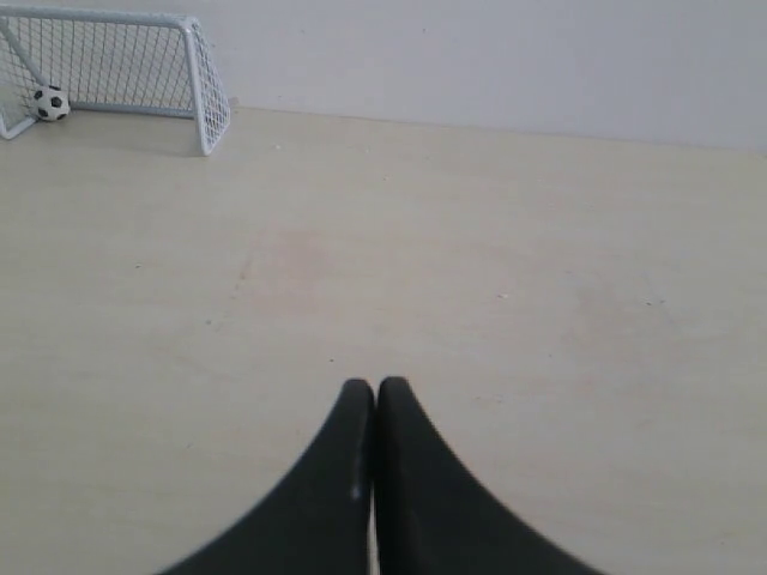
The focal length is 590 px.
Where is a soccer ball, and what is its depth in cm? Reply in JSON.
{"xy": [52, 102], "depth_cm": 62.0}
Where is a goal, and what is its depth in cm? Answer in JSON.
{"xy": [115, 60], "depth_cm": 63.9}
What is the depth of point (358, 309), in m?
0.41
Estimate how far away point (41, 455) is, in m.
0.30
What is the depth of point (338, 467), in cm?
8.3
